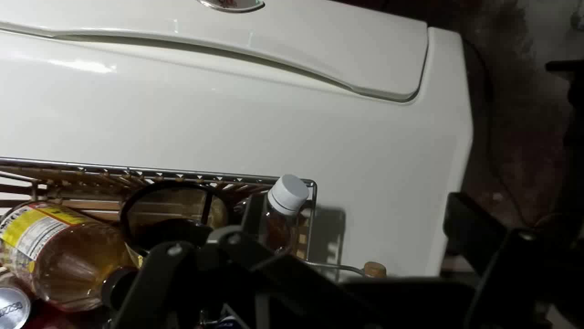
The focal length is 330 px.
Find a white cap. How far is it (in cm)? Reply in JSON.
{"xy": [289, 192], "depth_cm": 28.0}
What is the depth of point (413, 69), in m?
0.42
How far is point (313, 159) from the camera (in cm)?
41.3
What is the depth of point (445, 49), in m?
0.45
